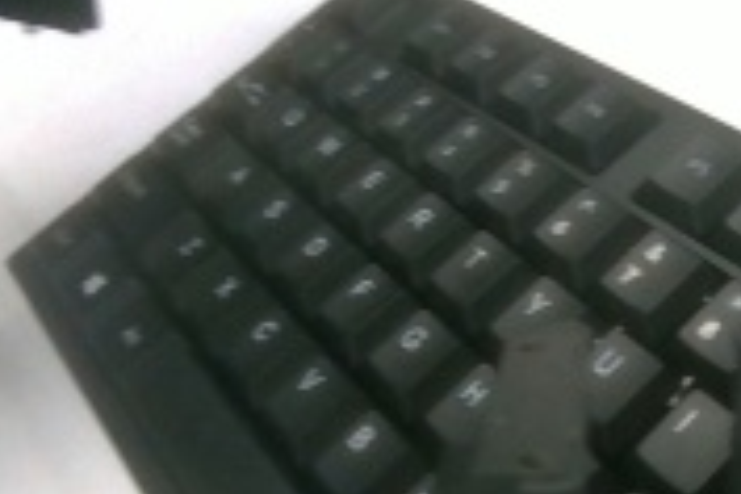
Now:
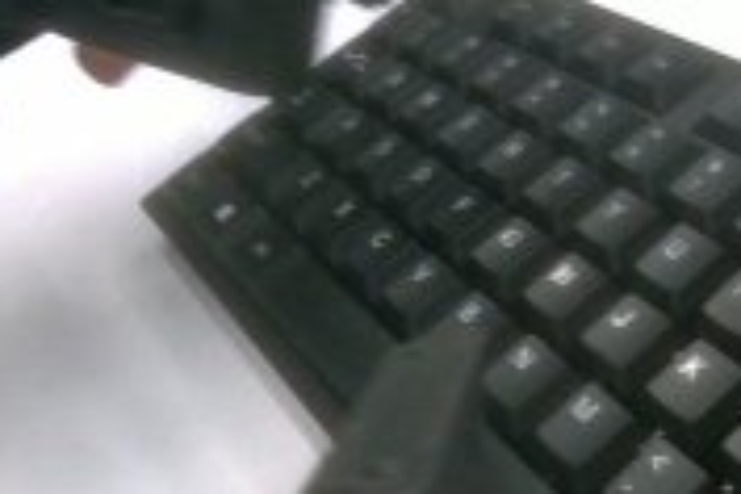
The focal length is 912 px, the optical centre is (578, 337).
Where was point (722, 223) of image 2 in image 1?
[662, 331]
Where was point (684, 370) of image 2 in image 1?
out of view
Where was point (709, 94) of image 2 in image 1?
[652, 150]
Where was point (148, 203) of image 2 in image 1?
[14, 264]
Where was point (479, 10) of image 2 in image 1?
[391, 31]
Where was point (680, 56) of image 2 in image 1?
[618, 100]
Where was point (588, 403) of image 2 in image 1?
out of view
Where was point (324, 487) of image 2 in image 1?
on the gripper
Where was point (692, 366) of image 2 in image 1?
out of view
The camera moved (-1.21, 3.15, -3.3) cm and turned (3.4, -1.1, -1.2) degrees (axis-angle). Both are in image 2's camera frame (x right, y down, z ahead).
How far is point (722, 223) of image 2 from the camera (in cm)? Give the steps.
Same point in image 1: (662, 331)
Lens distortion: small
With the camera's turn undone = (662, 331) rotated by (-3.4, 1.1, 1.2) degrees = (679, 387)
Shift in y = 387 - 223 = 164 px
Pixels from centre = 387 - 337 = 50 px
Depth = (focal length * move down - pixels from centre * move ahead) / shift = (912 * 3.15 - 50 * (-3.3)) / 164 = (2872.8 - (-165)) / 164 = 3037.8 / 164 = 18.5 cm
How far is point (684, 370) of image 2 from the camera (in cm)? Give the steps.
Same point in image 1: out of view, so can't triangulate
Depth by eye ~ 16.5 cm
